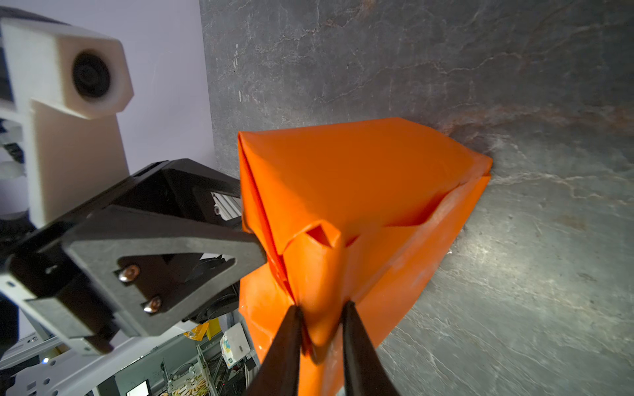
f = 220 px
From where the picture was taken, the spot at 120,260 is about 11 centimetres away.
In this image, the depth of the spot at 172,80 is roughly 46 centimetres.
The distance between the camera and the spot at 537,217 comes out to 13 centimetres.
The camera is separated from the spot at 537,261 by 13 centimetres.
In this photo, of the spot at 479,317 and the spot at 500,27, the one closer to the camera is the spot at 500,27.
From the viewpoint of this photo, the spot at 82,66 is 10 centimetres away.
Measured point to point, the spot at 172,80 and the spot at 537,261 are 61 centimetres apart.
The straight-line distance between the spot at 479,317 and the spot at 120,260 is 23 centimetres.
